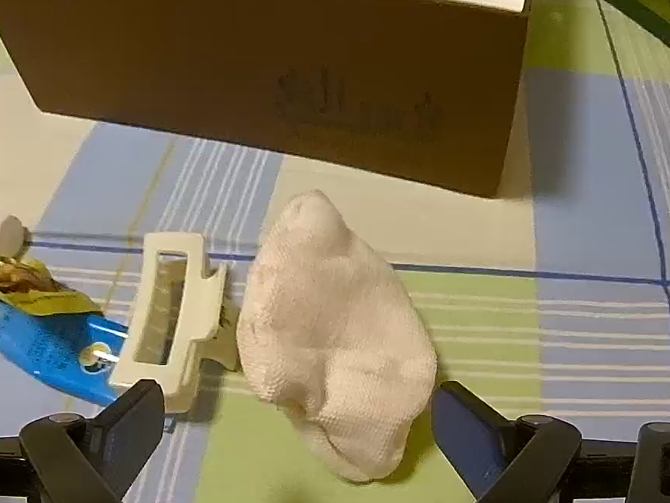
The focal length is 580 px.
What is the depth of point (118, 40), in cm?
31.1
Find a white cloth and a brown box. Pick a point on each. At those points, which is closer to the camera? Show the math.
White cloth: at (334, 344), depth ≈ 21.2 cm
Brown box: at (326, 4), depth ≈ 24.2 cm
Depths: 21.2 < 24.2
Closer: white cloth
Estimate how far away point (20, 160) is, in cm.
37.9
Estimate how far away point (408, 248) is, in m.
0.296
